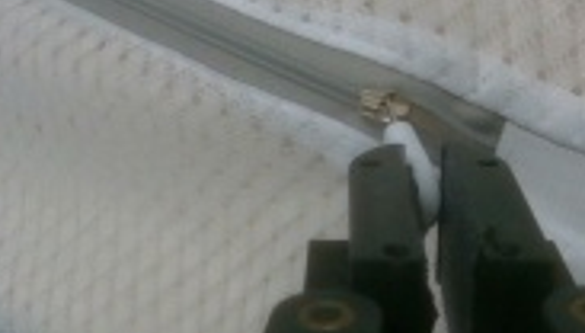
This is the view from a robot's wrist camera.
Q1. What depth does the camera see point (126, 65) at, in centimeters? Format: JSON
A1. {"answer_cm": 18.1}

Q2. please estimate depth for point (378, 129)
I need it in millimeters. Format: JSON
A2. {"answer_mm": 153}

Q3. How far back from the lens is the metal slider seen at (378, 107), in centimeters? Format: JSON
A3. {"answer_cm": 15.4}

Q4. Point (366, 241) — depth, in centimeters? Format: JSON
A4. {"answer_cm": 8.0}

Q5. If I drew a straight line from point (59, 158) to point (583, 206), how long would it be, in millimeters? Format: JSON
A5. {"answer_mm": 133}

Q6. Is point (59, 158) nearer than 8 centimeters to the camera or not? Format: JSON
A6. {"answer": false}

